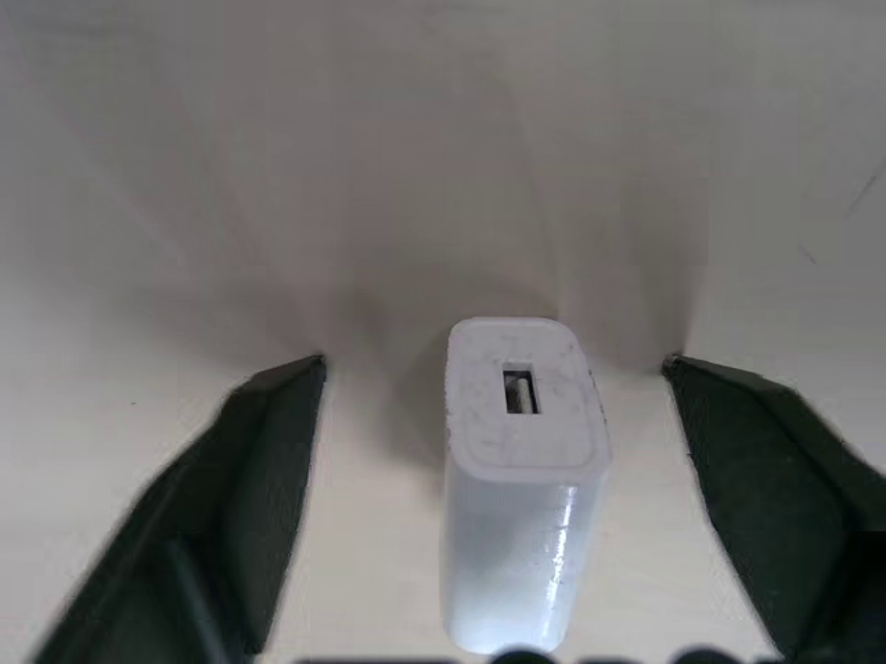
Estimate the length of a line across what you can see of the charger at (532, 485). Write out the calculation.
True size ≈ 2.2 cm
Endpoints: (445, 484), (601, 487)
Size in the image = √((601 - 445)² + (487 - 484)²) = 156 px
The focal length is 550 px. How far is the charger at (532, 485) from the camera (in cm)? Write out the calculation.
Depth = focal length · true size / size in the image = 550 · 2.2 / 156 = 7.8 cm
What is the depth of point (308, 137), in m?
0.077
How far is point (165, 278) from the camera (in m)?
0.092
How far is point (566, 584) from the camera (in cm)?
9.0
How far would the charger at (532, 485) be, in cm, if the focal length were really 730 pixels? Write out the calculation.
Depth = focal length · true size / size in the image = 730 · 2.2 / 156 = 10.3 cm
